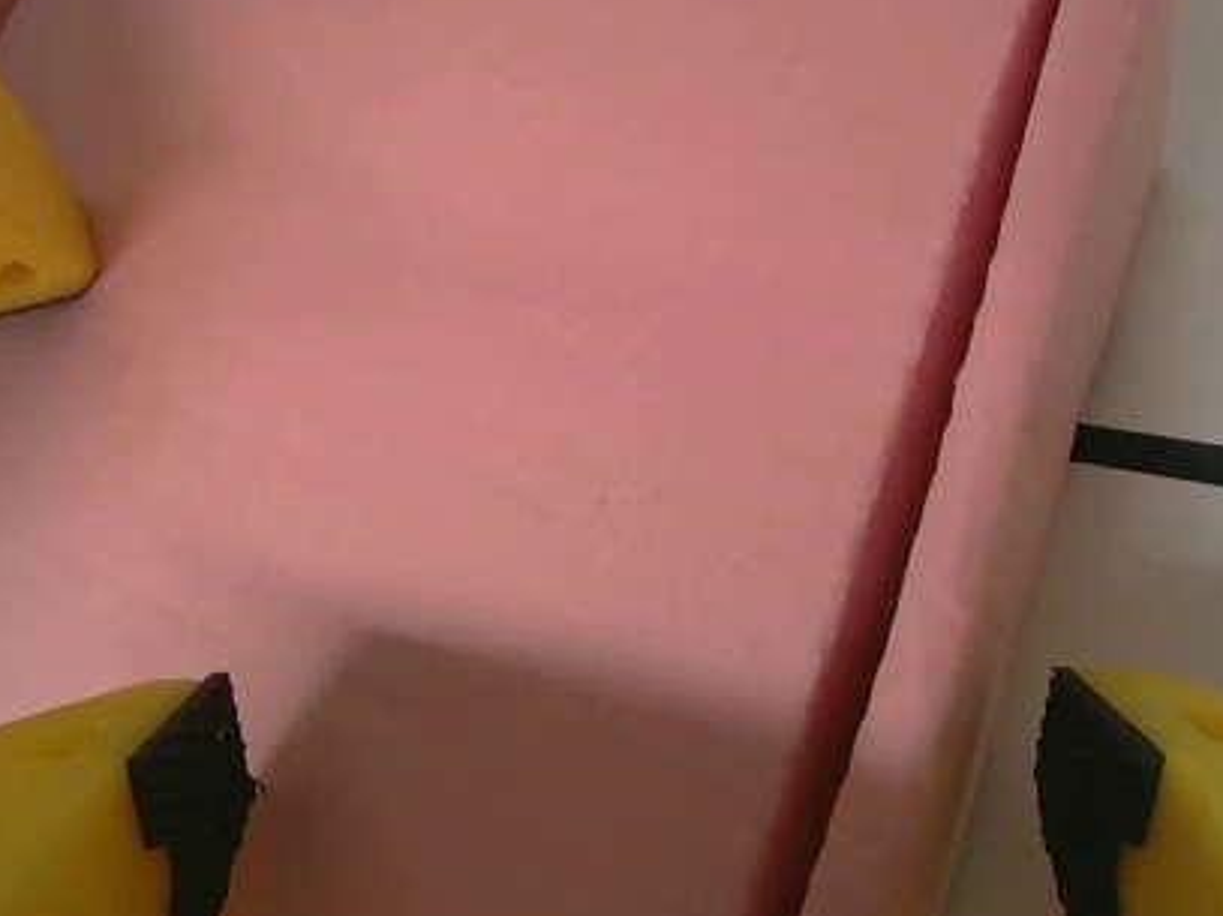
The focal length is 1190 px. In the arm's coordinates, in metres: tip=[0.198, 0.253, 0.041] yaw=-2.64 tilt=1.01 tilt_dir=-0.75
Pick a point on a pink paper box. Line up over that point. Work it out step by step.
Pink paper box: pixel (563, 385)
Going straight down, the gripper lands at: (638, 738)
Gap right in the image: about 0.001 m
Gap up in the image: about 0.025 m
Image right, in the arm's axes = (cos(yaw), sin(yaw)) = (cos(-2.64), sin(-2.64)) = (-0.877, -0.481)
Image up, in the arm's axes = (-sin(yaw), cos(yaw)) = (0.481, -0.877)
Move = gap right * image right + gap up * image up = 0.001 * (-0.877, -0.481) + 0.025 * (0.481, -0.877) = (0.011, -0.022) m
New position = tip + move = (0.198, 0.253) + (0.011, -0.022) = (0.209, 0.231) m
Length of the move = sqrt(0.011^2 + (-0.022)^2) = 0.025 m
Lined up already (within 0.02 m)? 0.025 >= 0.02, so no
